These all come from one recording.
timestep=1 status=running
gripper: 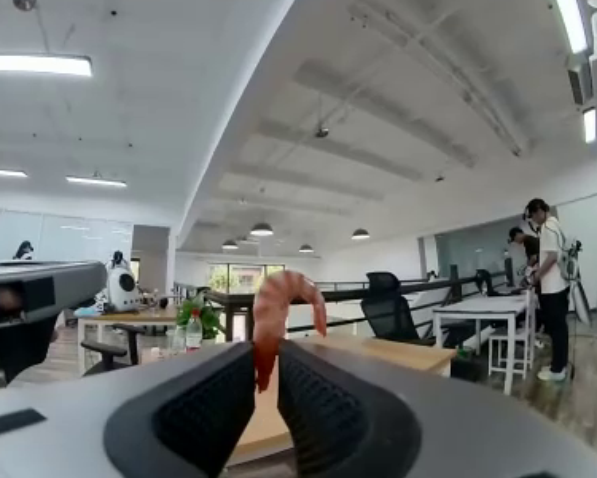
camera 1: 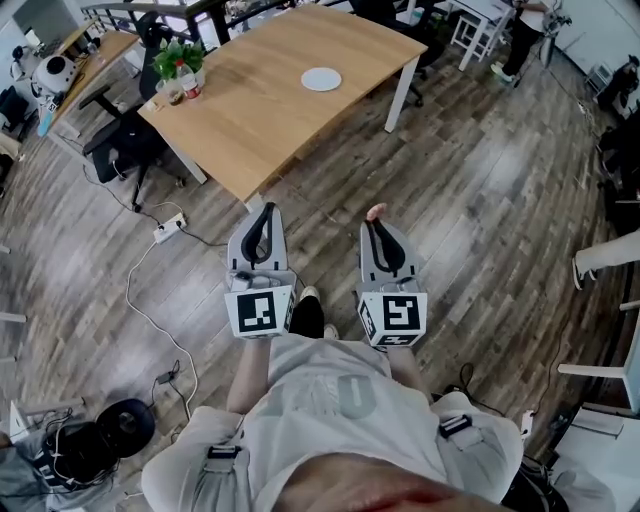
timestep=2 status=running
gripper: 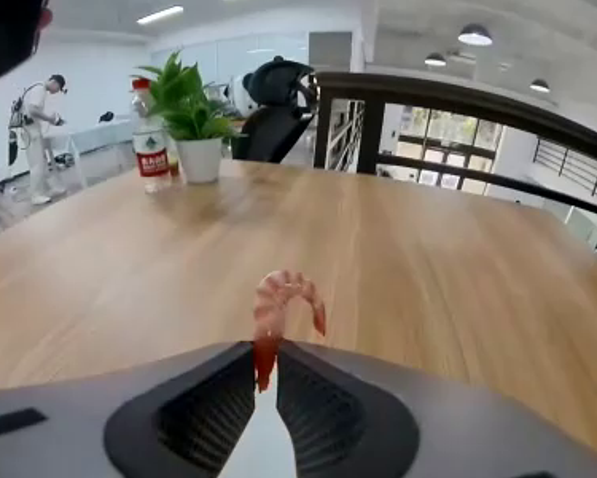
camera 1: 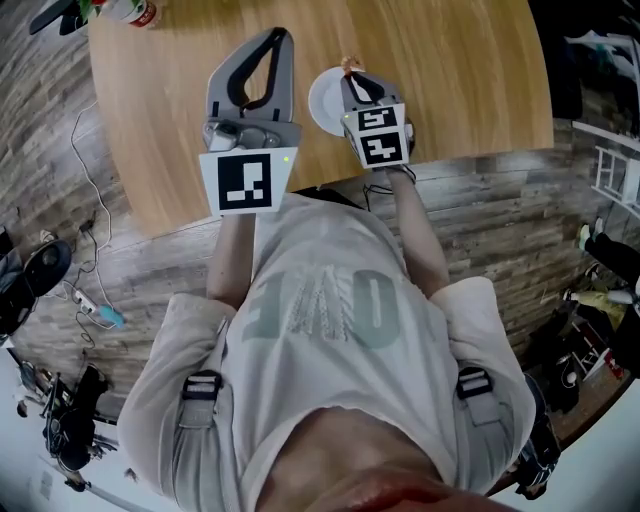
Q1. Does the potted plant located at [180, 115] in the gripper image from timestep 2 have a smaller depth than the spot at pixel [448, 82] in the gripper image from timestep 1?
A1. yes

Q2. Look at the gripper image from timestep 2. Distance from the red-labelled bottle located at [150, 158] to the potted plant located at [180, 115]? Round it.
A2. 0.1 m

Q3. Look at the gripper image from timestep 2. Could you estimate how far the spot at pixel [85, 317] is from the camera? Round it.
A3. 0.2 m

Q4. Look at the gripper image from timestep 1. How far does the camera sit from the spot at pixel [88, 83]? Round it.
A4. 2.2 m

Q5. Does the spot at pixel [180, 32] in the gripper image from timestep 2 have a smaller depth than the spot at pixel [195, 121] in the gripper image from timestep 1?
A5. no

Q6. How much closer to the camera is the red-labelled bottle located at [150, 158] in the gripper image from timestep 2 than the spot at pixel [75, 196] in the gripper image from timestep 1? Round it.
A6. 3.7 m

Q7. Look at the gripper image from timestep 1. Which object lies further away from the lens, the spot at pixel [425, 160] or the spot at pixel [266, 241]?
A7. the spot at pixel [266, 241]

